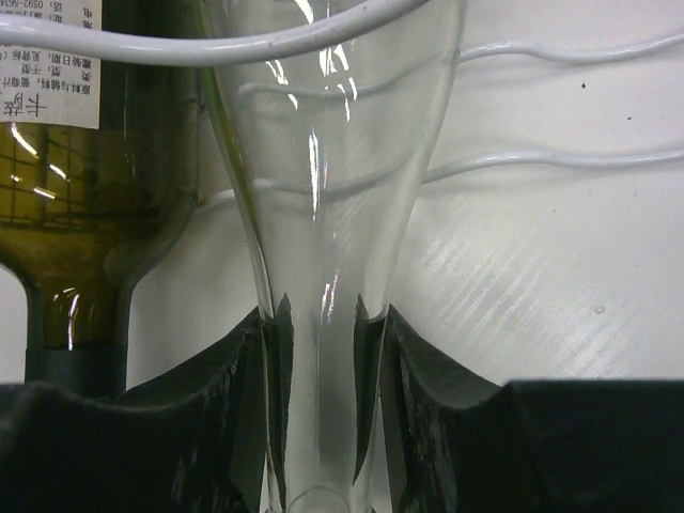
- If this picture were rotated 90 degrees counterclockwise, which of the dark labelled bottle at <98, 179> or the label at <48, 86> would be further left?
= the label
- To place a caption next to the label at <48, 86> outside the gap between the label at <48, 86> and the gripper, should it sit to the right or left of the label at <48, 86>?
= left
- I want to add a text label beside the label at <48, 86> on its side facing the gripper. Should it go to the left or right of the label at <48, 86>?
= right
